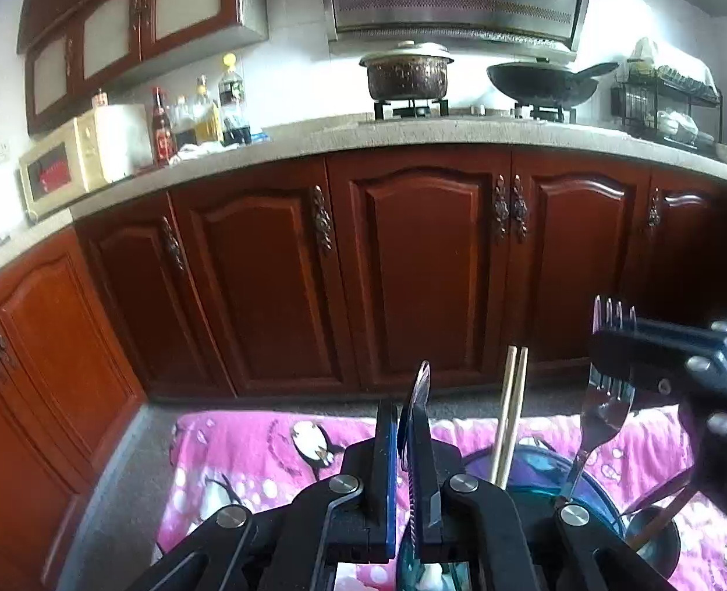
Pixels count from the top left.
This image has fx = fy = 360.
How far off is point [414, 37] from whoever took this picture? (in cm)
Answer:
99.4 cm
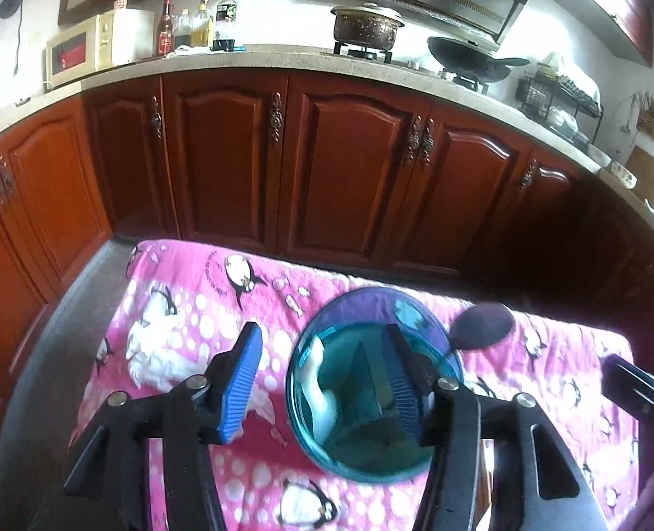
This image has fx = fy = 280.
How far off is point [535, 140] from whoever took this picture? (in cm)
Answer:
65.6 cm
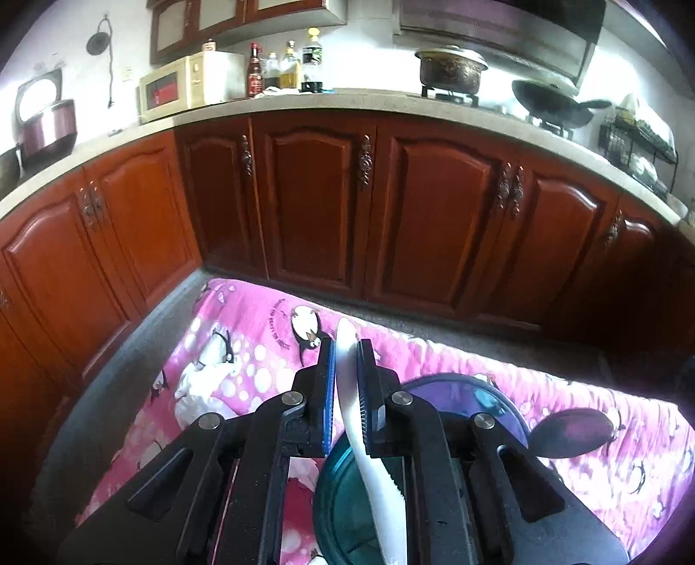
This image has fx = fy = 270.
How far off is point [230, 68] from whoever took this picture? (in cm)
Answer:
88.8 cm
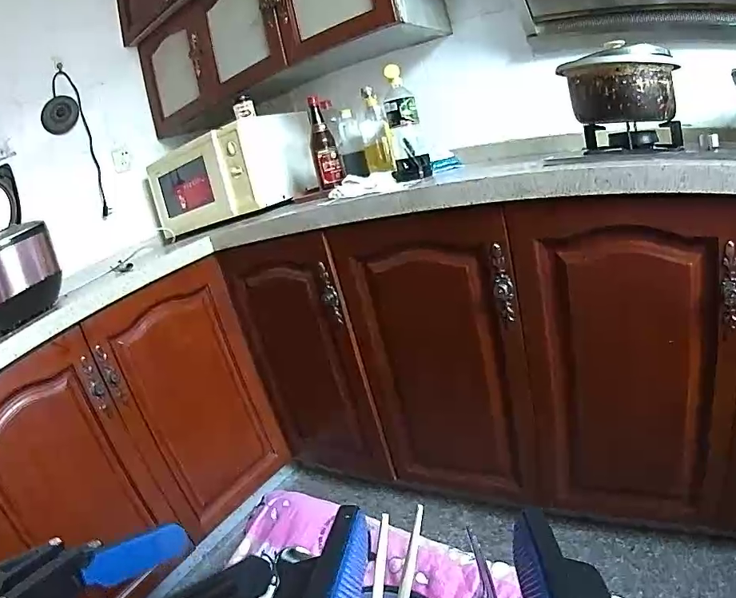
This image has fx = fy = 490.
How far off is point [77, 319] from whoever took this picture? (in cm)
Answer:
96.1 cm
